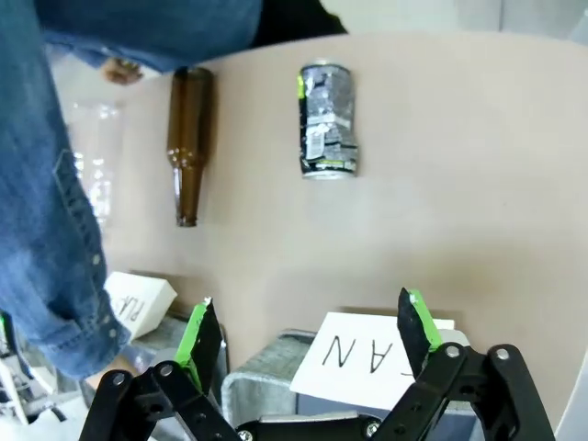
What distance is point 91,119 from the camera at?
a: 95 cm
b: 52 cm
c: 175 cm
b
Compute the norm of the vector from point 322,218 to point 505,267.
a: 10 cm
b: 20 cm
b
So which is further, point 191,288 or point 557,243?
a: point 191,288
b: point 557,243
a
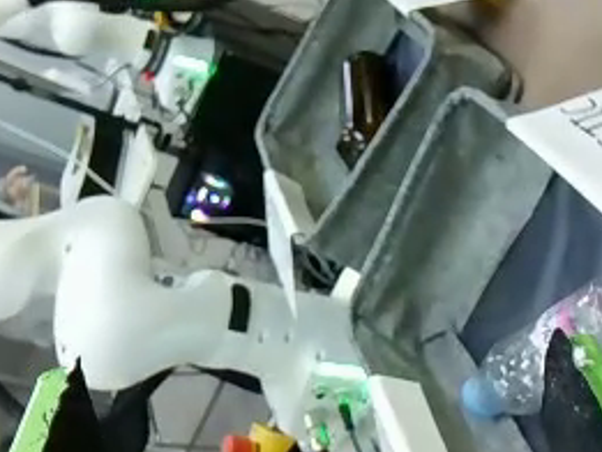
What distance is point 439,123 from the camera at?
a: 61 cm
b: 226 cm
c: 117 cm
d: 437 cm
a
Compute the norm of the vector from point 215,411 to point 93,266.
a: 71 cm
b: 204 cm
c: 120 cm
b
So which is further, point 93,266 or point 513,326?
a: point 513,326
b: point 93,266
b
